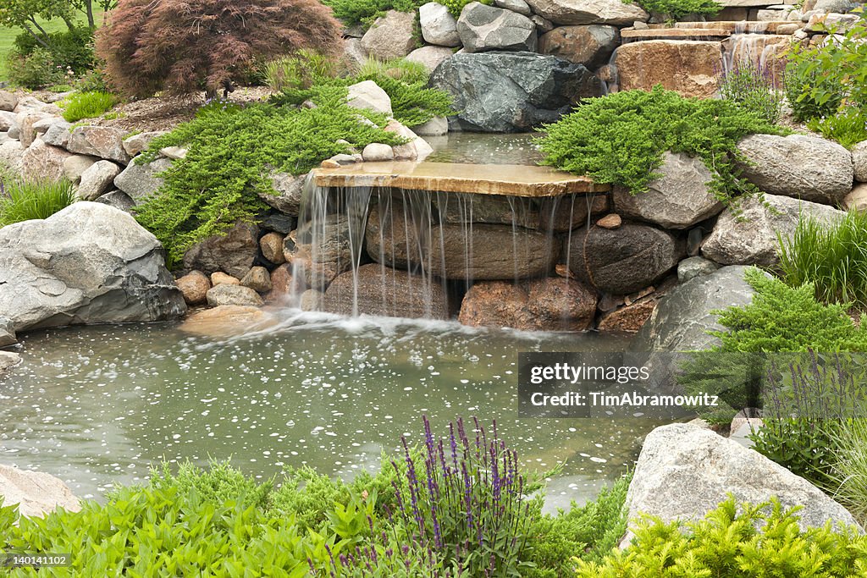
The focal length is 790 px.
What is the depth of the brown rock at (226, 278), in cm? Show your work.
Edges: (210, 281), (239, 279)
Real span ≈ 35.1 cm
Apparent span = √((239 − 210)² + (281 − 279)²) = 29 px
Distance = focal length × real span ÷ apparent span = 790 × 35.1 ÷ 29 = 956.2 cm
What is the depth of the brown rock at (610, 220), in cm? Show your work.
Edges: (595, 224), (622, 220)
Real span ≈ 27.6 cm
Apparent span = √((622 − 595)² + (224 − 220)²) = 27 px
Distance = focal length × real span ÷ apparent span = 790 × 27.6 ÷ 27 = 807.6 cm
